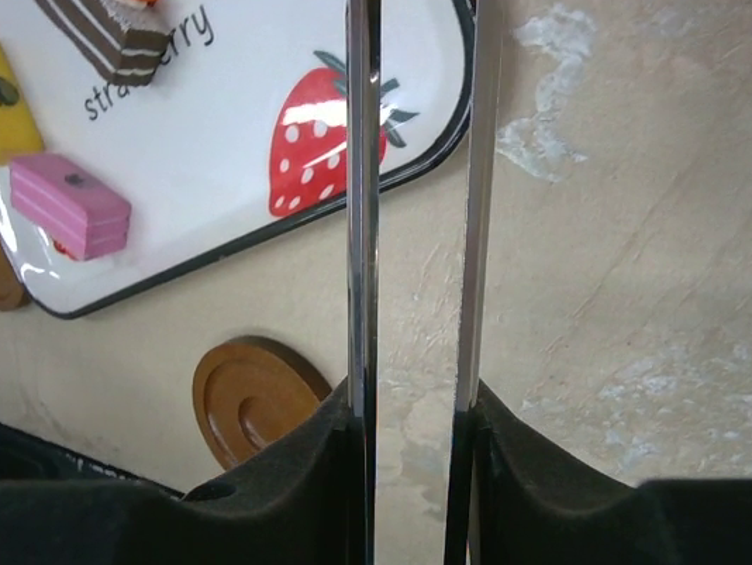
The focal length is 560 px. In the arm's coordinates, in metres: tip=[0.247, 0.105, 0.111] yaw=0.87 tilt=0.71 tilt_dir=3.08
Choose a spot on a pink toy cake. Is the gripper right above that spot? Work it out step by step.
Pink toy cake: at (75, 205)
Going straight down, the gripper lands at: (523, 291)
Gap right in the image ≈ -0.240 m
Gap up in the image ≈ 0.027 m
Image right, in the arm's axes = (cos(yaw), sin(yaw)) = (cos(0.87), sin(0.87)) = (0.645, 0.764)
Image up, in the arm's axes = (-sin(yaw), cos(yaw)) = (-0.764, 0.645)
Move = gap right · image right + gap up · image up = -0.240 · (0.645, 0.764) + 0.027 · (-0.764, 0.645) = (-0.175, -0.166) m
Target = tip + move = (0.247, 0.105) + (-0.175, -0.166) = (0.072, -0.061) m
Length of the move = √((-0.175)² + (-0.166)²) = 0.241 m
Lined up (within 0.02 m)? 0.241 ≥ 0.02, so no
